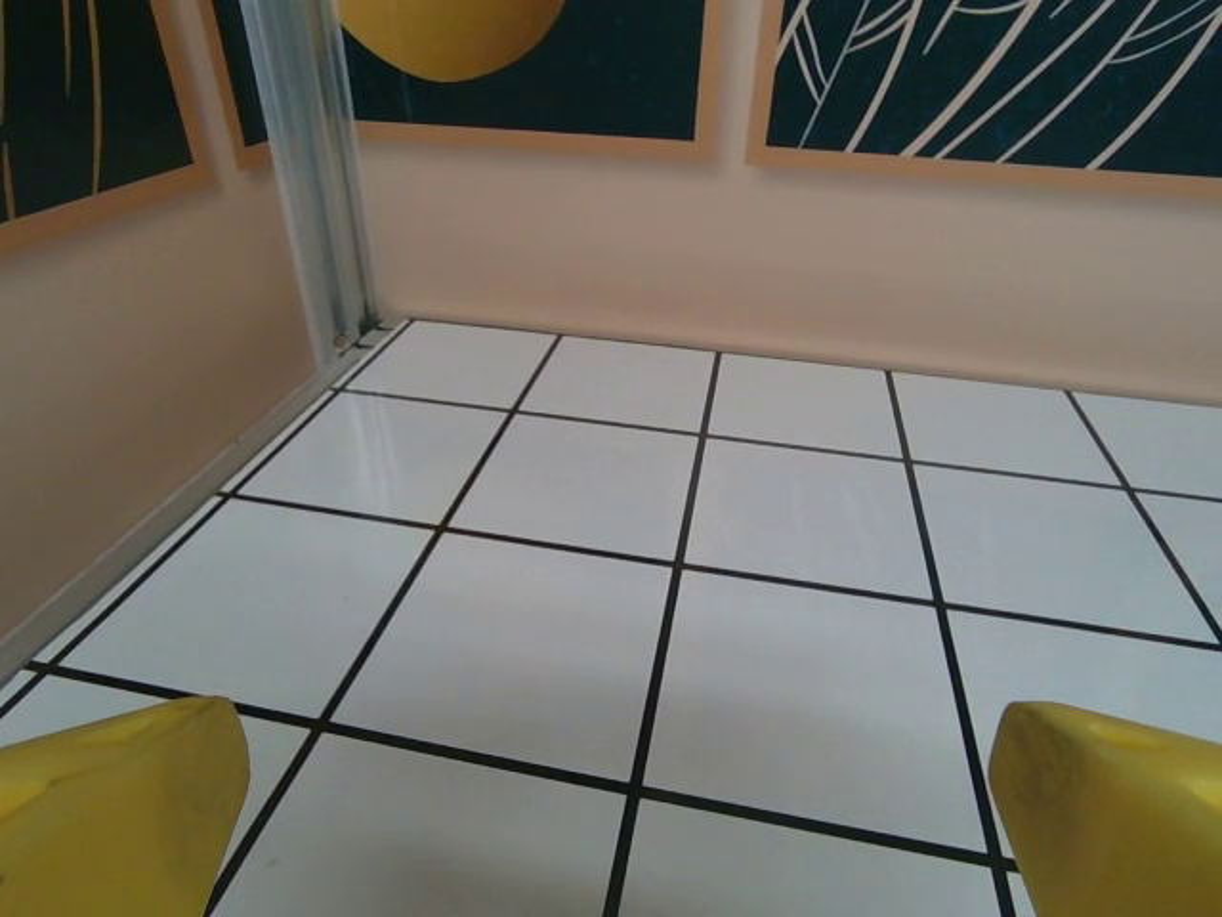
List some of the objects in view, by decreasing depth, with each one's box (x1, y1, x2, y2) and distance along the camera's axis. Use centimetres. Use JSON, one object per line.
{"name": "framed botanical picture", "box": [202, 0, 727, 160], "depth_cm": 43.3}
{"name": "framed botanical picture", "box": [748, 0, 1222, 197], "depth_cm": 39.0}
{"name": "framed botanical picture", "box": [0, 0, 212, 252], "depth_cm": 33.8}

